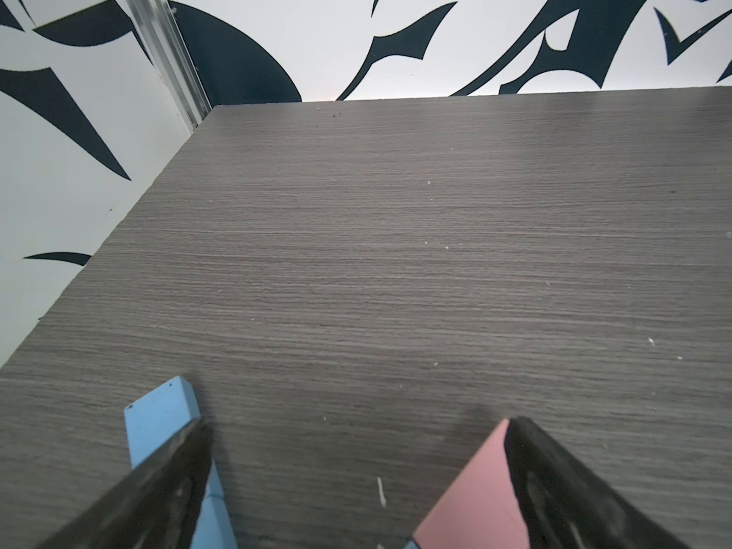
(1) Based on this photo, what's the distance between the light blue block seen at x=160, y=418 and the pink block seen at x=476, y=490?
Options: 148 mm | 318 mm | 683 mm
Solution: 148 mm
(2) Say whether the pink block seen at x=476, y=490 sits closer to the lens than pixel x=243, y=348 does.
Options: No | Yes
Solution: Yes
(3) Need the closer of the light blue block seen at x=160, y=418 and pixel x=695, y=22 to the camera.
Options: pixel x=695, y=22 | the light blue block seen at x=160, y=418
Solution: the light blue block seen at x=160, y=418
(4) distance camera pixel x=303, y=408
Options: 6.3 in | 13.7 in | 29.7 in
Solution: 6.3 in
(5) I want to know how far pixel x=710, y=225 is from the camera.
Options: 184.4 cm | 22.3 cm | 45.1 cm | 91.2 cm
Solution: 22.3 cm
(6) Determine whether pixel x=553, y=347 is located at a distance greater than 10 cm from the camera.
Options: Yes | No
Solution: Yes
